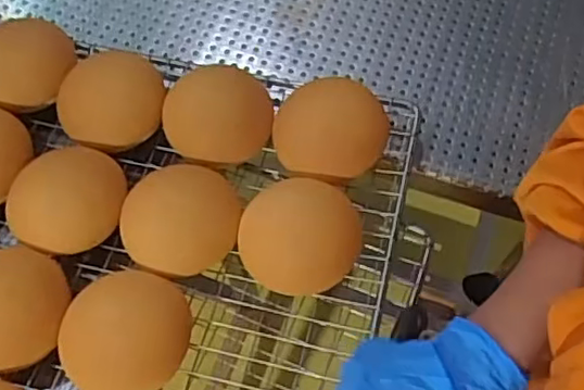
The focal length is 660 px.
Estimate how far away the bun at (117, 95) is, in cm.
61.9
